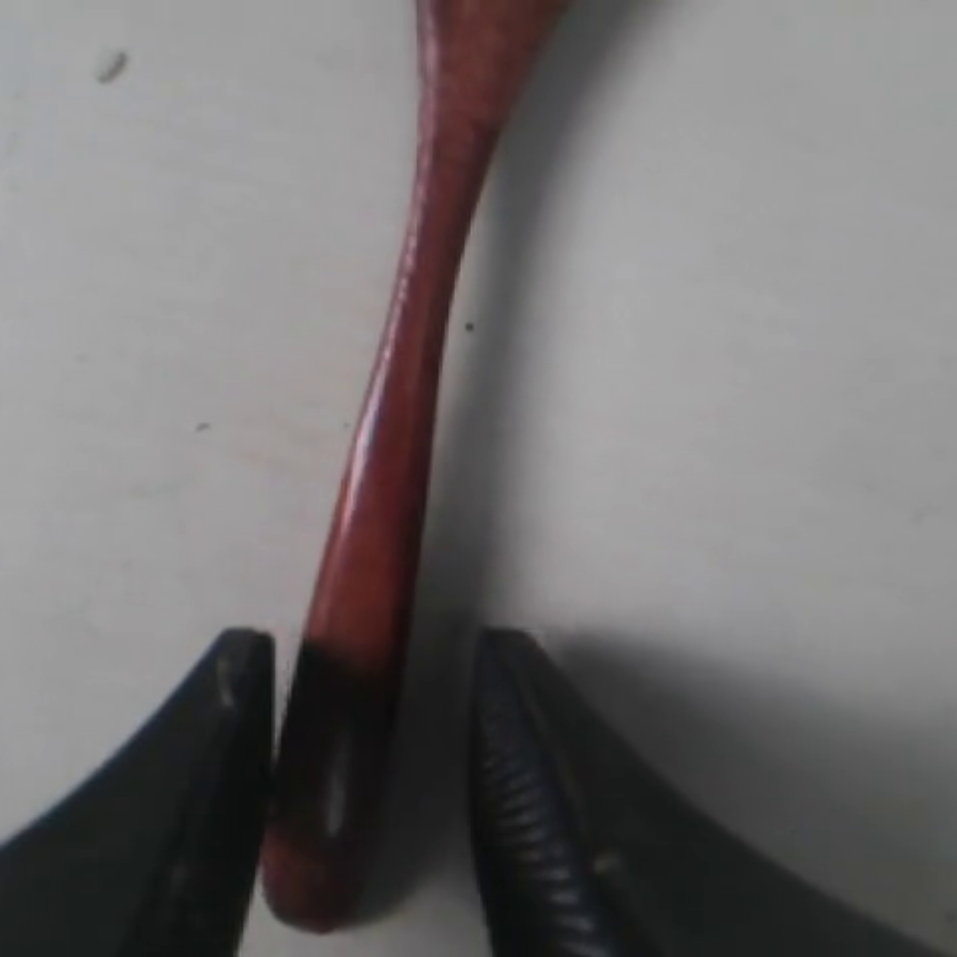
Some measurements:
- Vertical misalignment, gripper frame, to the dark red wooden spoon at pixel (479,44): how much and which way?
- About 2.9 inches up.
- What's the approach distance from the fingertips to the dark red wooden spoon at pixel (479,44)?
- Around 0.8 inches forward.
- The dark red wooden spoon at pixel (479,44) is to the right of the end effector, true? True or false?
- True
